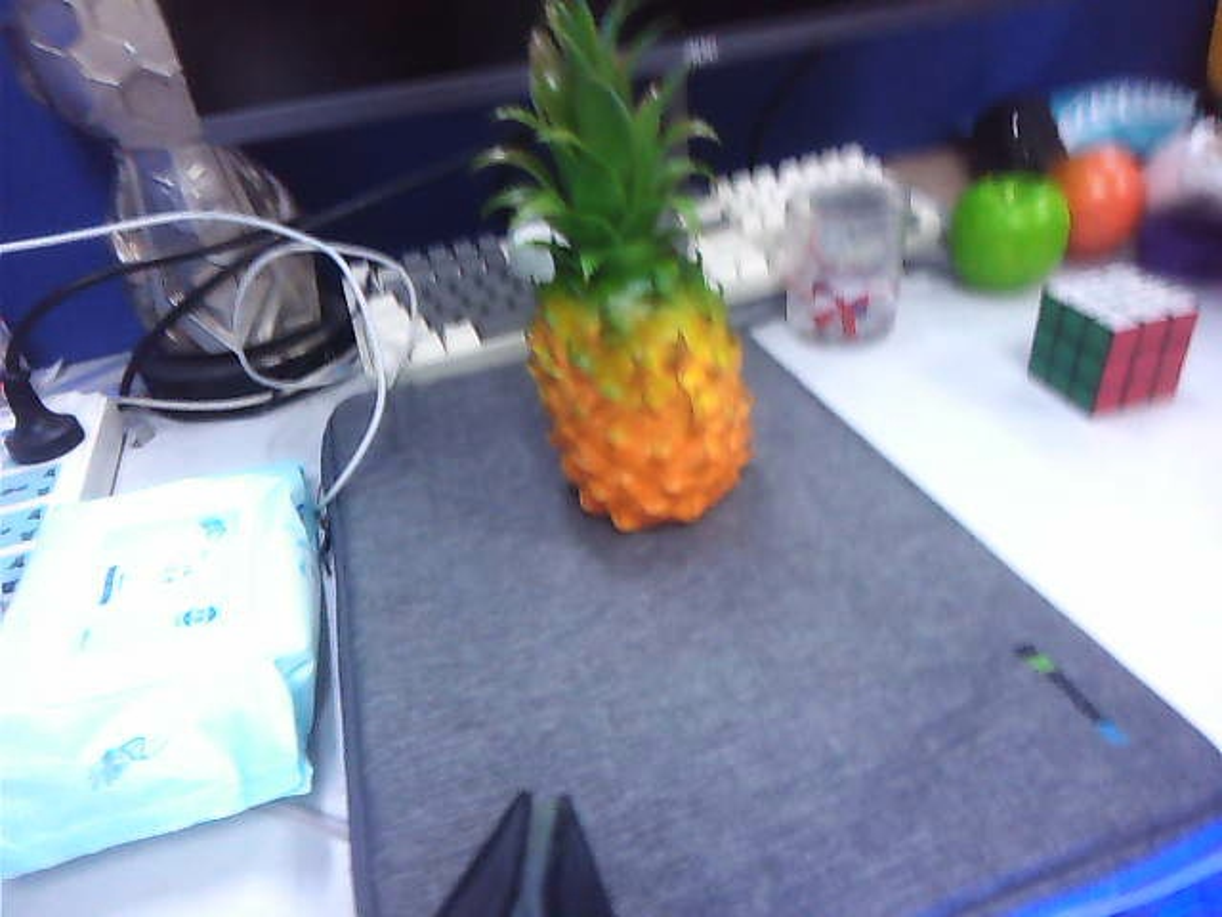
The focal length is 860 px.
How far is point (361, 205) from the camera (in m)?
0.583
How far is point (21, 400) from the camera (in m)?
0.483
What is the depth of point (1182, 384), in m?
0.508
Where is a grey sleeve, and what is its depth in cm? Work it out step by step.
Pixel: (764, 669)
Endpoints: (342, 627), (1077, 627)
Size in the image = 1077 − 342 = 735 px
True size ≈ 29.5 cm
Depth = focal length × true size / size in the image = 860 × 29.5 / 735 = 34.5 cm
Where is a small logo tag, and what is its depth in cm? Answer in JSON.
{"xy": [1070, 694], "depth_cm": 30.4}
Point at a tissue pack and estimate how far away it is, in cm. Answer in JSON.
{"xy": [144, 660], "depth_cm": 32.2}
